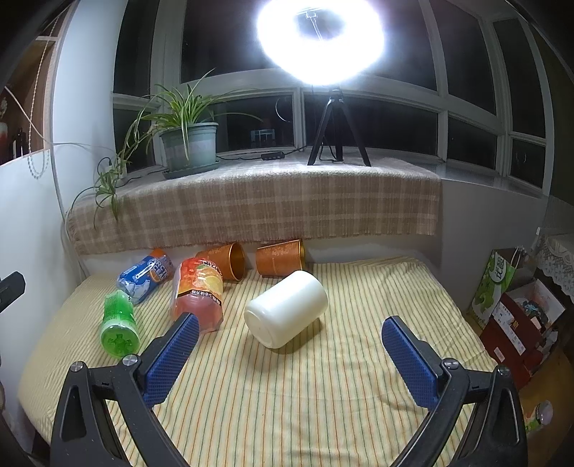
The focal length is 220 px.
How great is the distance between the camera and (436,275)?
492mm

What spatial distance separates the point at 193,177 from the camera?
1.308ft

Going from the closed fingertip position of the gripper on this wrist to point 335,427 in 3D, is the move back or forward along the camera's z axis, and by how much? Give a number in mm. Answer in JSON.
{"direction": "forward", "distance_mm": 41}

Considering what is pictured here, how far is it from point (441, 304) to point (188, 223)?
492 mm

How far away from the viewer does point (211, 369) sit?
0.792 ft

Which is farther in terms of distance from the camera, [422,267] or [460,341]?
[422,267]

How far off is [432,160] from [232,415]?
1461 millimetres

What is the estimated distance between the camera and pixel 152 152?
36.15 inches

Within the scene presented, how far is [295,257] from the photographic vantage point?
0.380m

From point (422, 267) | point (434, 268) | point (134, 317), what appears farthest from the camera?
point (434, 268)

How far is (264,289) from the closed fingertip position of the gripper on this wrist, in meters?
0.263

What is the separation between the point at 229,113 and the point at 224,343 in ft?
3.591

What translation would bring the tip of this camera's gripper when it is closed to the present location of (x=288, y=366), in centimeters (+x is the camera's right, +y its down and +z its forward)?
(-0.2, 10.9, 11.7)

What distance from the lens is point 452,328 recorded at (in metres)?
0.258

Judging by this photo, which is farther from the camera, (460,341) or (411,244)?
(411,244)

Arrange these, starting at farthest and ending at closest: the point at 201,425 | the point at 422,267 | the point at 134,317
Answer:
the point at 422,267
the point at 134,317
the point at 201,425

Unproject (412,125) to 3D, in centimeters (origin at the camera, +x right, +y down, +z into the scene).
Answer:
(71.5, -71.5, 99.0)

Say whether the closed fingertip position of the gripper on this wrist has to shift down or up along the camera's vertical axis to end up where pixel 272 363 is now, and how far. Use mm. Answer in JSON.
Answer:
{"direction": "down", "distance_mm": 107}

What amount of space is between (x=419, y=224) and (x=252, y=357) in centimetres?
40.3

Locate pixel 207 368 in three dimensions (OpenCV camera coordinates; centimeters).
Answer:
(-10.4, 15.4, 24.1)

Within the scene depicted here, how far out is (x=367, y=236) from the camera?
1.402ft

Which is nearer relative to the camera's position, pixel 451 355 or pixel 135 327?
pixel 451 355

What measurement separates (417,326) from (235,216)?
0.358 meters

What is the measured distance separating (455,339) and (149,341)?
18.30 inches

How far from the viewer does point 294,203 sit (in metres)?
0.388

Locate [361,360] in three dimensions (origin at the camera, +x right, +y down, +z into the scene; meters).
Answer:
(0.091, 0.140, 0.243)

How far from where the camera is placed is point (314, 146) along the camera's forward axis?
40.8 centimetres
